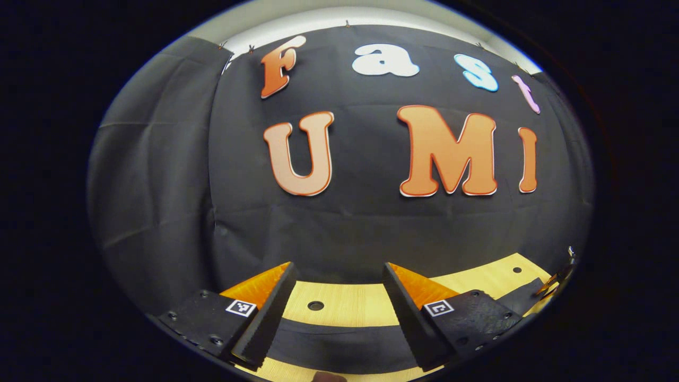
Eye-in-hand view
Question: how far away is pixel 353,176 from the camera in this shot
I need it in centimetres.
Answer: About 48.6 centimeters.

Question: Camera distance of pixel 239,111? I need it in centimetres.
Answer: About 51.8 centimeters.

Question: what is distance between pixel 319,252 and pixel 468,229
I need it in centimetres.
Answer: About 53.3 centimeters.

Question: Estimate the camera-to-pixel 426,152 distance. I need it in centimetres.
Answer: About 42.2 centimeters.

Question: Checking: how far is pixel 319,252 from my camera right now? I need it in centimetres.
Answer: About 56.4 centimeters.

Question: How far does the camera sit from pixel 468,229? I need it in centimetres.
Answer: About 44.0 centimeters.

